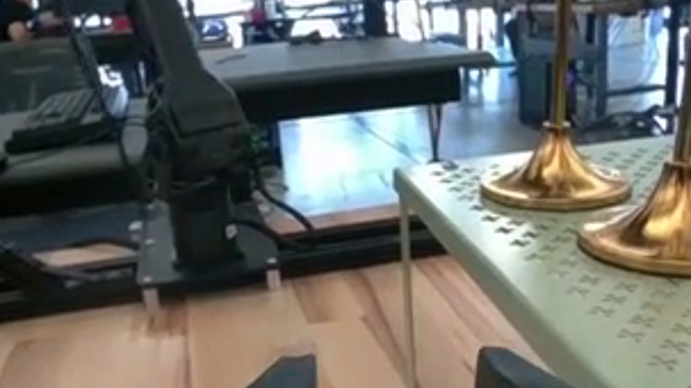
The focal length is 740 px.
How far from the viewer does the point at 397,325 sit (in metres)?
0.56

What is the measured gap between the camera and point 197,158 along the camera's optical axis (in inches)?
24.63

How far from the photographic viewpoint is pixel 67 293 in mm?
627

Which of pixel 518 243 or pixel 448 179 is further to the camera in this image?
pixel 448 179

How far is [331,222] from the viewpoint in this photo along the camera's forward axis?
786mm

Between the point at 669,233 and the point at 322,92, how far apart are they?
2.442ft

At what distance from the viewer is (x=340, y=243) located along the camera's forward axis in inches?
27.76

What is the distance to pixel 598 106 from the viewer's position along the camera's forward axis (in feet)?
15.55

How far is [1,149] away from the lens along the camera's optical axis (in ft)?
3.23

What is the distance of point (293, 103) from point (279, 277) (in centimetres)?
36.3

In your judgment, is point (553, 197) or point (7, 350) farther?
point (7, 350)

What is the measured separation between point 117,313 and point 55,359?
80mm

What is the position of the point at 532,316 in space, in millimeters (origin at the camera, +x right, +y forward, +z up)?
(57, 224, -37)

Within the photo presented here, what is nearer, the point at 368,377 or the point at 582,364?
the point at 582,364

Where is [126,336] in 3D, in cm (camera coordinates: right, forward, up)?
(-17.4, 57.6, -11.3)

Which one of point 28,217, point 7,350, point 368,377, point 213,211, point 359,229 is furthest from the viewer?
point 28,217

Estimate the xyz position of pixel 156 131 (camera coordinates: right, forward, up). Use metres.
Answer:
(-0.161, 0.630, 0.052)

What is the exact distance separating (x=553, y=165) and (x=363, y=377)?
8.73 inches

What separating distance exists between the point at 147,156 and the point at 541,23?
501.4 cm

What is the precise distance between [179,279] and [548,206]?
0.39 meters

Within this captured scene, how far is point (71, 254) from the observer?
765mm

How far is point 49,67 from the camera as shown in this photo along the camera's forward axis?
240.5 cm

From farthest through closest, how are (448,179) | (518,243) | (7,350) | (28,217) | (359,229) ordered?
(28,217)
(359,229)
(7,350)
(448,179)
(518,243)
